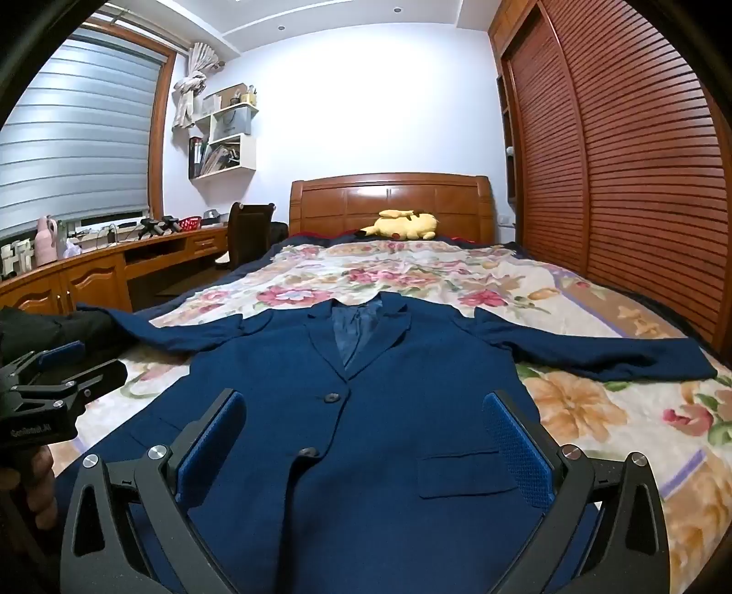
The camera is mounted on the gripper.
What's the depth to the yellow plush toy at column 395, row 223 (metres)? A rough figure will do. Answer in a sentence.
Relative to the camera, the yellow plush toy at column 395, row 223 sits at a depth of 1.6 m.
Along its longest axis, how long is the yellow plush toy at column 395, row 223 (metres)? A rough figure will do. Answer in a sentence.
End to end, the yellow plush toy at column 395, row 223 spans about 0.4 m.
Measure the wooden headboard at column 331, row 207 to the dark blue blazer at column 407, row 500, straight line. (Unit: metres) A rough figure will do. Answer in a sentence.
The actual distance between the wooden headboard at column 331, row 207 and the dark blue blazer at column 407, row 500 is close to 1.9 m.
How far into the scene is the wooden headboard at column 331, row 207, counting from the camera (metres)? A rough figure will do. Answer in a sentence.
The estimated depth of the wooden headboard at column 331, row 207 from the camera is 1.8 m.
